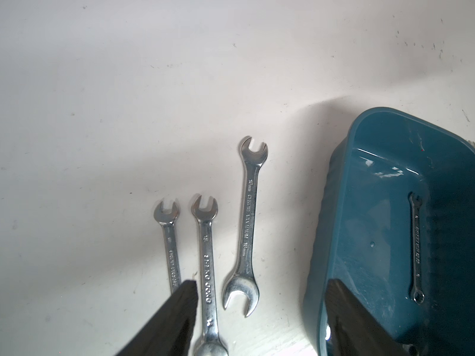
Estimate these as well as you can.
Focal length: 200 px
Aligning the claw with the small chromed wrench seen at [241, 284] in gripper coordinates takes 2.2 cm left and 9.3 cm down.
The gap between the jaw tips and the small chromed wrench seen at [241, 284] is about 11.7 cm.
